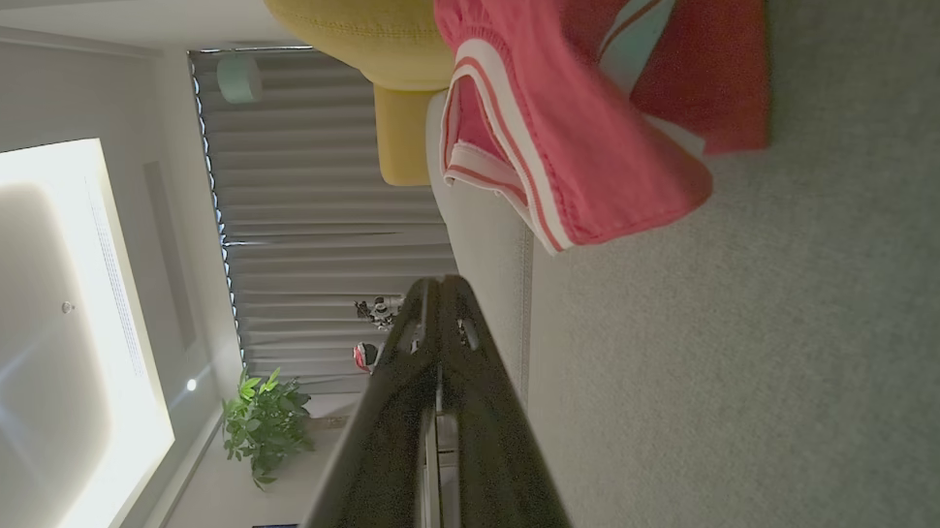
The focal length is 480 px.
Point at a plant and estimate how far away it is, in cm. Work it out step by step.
Pixel: (265, 415)
Edge pixels: (238, 389), (291, 453)
Size in pixels = √((291 − 238)² + (453 − 389)²) = 83 px
True size ≈ 64.0 cm
Distance from the camera = focal length × true size / size in pixels = 480 × 64.0 / 83 = 370.1 cm
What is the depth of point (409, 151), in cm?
305.8
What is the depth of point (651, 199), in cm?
13.8
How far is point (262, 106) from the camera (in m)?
3.739
